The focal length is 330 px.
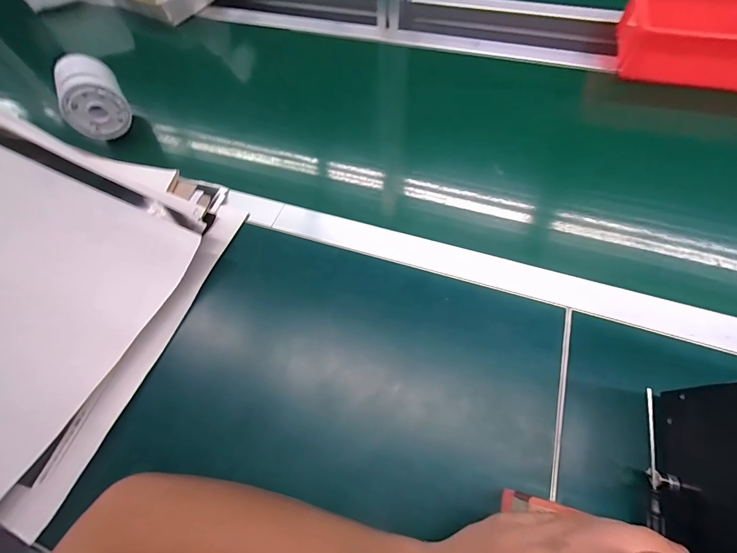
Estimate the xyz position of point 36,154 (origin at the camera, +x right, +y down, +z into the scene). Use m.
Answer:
(-0.458, -0.168, 0.449)

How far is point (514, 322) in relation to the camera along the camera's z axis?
0.336 m

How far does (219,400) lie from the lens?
1.061 feet

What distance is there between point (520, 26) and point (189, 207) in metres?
0.700

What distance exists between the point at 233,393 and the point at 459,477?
0.226 meters

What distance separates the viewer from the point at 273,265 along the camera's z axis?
38.2 cm

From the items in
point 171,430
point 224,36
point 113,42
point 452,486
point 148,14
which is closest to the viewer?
point 452,486

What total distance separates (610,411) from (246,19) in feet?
3.170

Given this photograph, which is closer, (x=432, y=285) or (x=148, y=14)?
(x=432, y=285)

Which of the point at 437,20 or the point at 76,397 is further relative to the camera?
the point at 437,20

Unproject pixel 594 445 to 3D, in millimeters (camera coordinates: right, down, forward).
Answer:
(196, 147, 283)

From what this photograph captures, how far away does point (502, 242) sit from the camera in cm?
116.2

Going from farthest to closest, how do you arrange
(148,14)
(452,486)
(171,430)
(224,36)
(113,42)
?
1. (113,42)
2. (224,36)
3. (148,14)
4. (171,430)
5. (452,486)

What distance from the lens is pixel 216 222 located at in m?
0.409

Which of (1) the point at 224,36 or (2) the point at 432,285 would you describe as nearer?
(2) the point at 432,285

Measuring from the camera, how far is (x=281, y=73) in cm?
84.8

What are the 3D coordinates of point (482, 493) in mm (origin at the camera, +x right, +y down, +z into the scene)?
(95, 182, 274)

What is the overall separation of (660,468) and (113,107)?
742mm

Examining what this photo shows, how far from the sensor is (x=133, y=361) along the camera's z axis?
32.7 cm

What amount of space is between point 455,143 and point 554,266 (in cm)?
59.9

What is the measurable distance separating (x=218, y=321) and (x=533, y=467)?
1.095 ft

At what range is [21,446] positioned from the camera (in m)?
0.263

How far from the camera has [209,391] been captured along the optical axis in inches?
12.79
